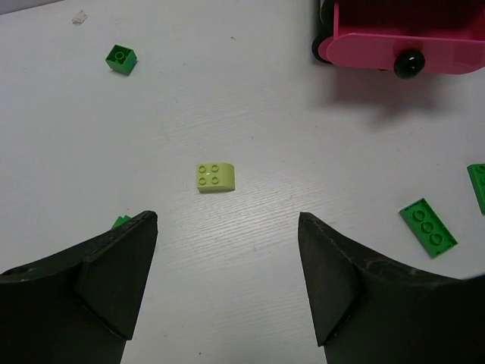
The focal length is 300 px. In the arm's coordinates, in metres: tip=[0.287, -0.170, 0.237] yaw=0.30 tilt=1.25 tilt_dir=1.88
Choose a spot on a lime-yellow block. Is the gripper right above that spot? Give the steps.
Lime-yellow block: pixel (216, 178)
Spot straight below the gripper: (236, 265)
Error right in the picture ≈ -0.026 m
Error up in the picture ≈ 0.104 m
Picture right, in the arm's axes = (cos(yaw), sin(yaw)) = (cos(0.30), sin(0.30)) = (0.955, 0.296)
Picture up, in the arm's axes = (-sin(yaw), cos(yaw)) = (-0.296, 0.955)
Move = error right × picture right + error up × picture up = -0.026 × (0.955, 0.296) + 0.104 × (-0.296, 0.955) = (-0.056, 0.092) m
Goal = tip + move = (0.287, -0.170) + (-0.056, 0.092) = (0.231, -0.078) m
Distance to move = √((-0.056)² + 0.092²) = 0.108 m
Lined up (within 0.02 m)? 0.108 ≥ 0.02, so no
